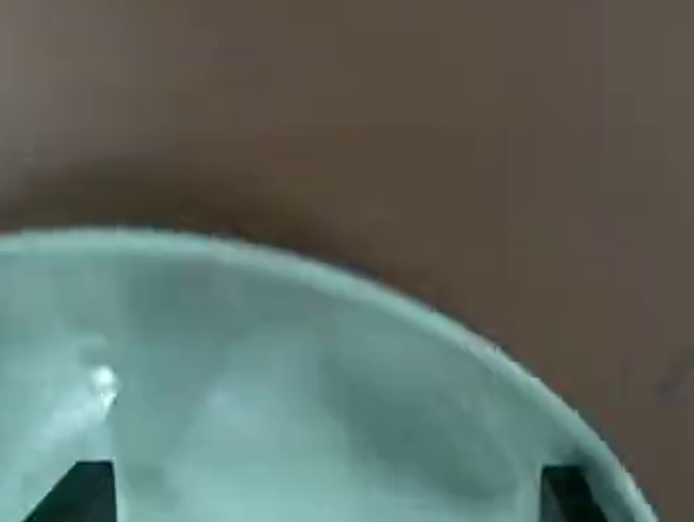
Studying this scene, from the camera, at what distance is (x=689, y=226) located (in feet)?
0.43

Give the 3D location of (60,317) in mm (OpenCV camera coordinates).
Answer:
(-54, 10, 146)

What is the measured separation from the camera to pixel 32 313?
144 millimetres

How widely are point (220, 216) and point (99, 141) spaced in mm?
25

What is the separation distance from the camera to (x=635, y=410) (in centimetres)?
15.1

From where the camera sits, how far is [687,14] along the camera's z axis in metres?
0.12

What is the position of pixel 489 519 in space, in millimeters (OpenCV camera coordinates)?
(30, 54, 162)

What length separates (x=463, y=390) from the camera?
148 mm

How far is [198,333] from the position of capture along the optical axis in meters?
0.15

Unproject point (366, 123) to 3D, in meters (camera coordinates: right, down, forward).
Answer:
(0.003, -0.023, 0.130)

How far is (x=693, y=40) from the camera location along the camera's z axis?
11.8cm

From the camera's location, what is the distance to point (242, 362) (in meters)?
0.15

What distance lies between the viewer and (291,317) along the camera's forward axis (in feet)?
0.48

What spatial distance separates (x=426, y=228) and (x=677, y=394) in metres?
0.06

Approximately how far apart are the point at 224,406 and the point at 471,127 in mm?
75

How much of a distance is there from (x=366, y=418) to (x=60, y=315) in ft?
0.20

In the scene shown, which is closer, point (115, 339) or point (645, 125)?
point (645, 125)

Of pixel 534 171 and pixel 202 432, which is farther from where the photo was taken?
pixel 202 432

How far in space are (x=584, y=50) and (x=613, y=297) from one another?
46 millimetres

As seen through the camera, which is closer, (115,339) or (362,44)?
(362,44)

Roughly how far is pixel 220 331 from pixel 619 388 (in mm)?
78
